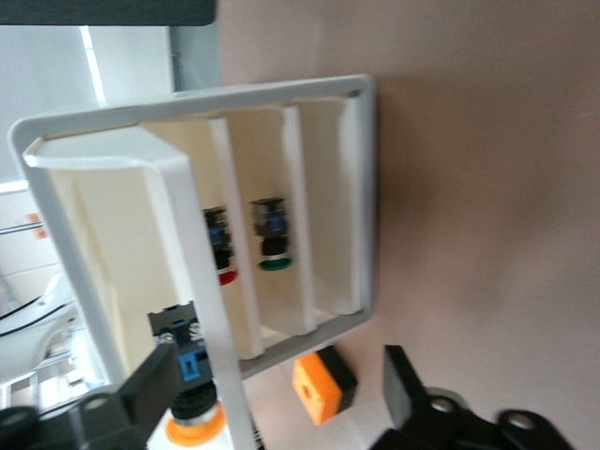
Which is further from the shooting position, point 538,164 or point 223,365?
point 538,164

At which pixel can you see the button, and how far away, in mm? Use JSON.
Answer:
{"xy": [193, 418], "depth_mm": 212}

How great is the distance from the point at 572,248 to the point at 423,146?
0.140 meters

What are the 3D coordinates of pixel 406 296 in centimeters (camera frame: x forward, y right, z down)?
(38.9, 11.1, 7.2)

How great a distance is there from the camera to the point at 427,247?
1.134 feet

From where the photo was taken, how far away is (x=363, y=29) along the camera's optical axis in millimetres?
350

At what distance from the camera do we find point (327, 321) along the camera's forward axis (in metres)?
0.440

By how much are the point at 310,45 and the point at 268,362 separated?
1.211 ft

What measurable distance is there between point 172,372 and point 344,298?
32.9 centimetres

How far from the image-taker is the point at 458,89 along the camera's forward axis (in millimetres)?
275

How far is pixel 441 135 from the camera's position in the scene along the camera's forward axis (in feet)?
0.984

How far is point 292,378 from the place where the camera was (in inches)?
31.12

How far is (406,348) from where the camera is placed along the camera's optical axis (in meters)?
0.410

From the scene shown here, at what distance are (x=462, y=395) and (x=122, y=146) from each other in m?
0.359

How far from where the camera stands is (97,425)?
96mm

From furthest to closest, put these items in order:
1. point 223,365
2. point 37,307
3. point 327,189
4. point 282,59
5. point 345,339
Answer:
point 37,307 → point 345,339 → point 282,59 → point 327,189 → point 223,365

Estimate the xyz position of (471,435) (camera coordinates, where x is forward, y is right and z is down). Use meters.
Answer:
(0.098, 0.046, 0.056)

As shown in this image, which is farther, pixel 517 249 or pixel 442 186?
pixel 442 186
